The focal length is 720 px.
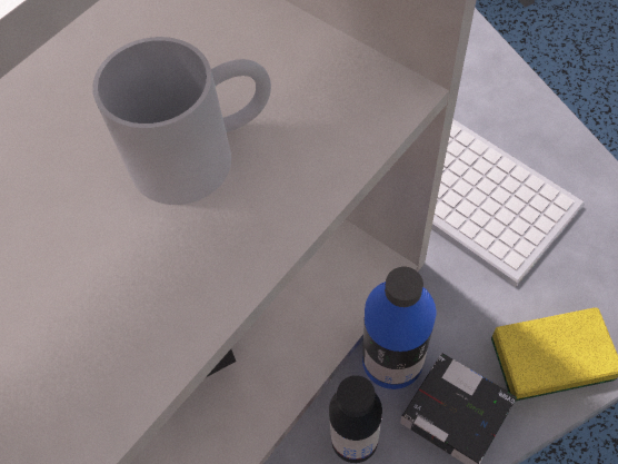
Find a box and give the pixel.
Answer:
(458, 411)

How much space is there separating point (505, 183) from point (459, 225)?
0.077 meters

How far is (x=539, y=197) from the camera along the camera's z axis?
785 mm

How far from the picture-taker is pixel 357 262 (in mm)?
758

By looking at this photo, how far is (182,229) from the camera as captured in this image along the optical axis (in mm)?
472

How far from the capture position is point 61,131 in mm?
518

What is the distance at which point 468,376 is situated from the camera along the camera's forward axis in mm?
676

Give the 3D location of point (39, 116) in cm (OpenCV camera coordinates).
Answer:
(-19.1, -8.2, 52.6)

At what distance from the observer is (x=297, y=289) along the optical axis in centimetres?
74.5

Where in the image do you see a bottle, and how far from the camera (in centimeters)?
(397, 328), 58.9 centimeters

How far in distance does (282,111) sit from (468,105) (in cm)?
42.1

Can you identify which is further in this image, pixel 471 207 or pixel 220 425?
pixel 471 207

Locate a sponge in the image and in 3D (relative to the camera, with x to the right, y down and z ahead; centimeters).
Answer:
[556, 354], at (23.9, 11.8, 68.3)

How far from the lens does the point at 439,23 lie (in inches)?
18.90

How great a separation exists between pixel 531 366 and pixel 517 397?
1.29 inches

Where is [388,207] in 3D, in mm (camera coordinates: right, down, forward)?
(78, -24, 703)

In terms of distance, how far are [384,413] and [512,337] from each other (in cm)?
14.6

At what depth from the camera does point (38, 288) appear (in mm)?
456

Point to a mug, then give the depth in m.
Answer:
[163,92], 0.487 m
